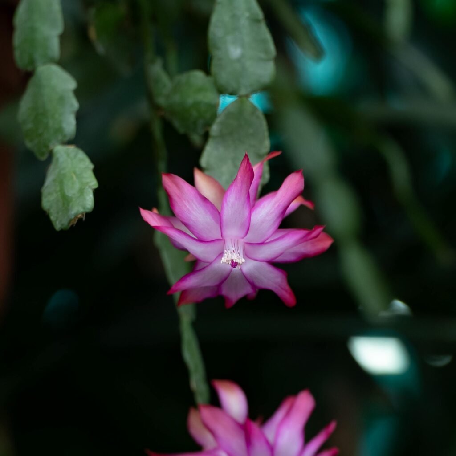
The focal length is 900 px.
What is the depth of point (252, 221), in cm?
28.7
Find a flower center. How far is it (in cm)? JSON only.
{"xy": [233, 253], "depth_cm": 28.5}
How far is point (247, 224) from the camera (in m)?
0.28
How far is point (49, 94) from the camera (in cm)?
30.7
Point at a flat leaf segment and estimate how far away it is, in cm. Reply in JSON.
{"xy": [49, 110], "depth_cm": 30.4}
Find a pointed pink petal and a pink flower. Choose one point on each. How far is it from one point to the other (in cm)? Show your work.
Pointed pink petal: at (238, 204), depth ≈ 27.8 cm
Pink flower: at (235, 234), depth ≈ 28.6 cm
Offset across the image ≈ 0.9 cm
Depth offset = 28.6 - 27.8 = 0.8 cm
Total distance = √(offset across the image² + depth offset²) = √(0.9² + 0.8²) = 1.2 cm
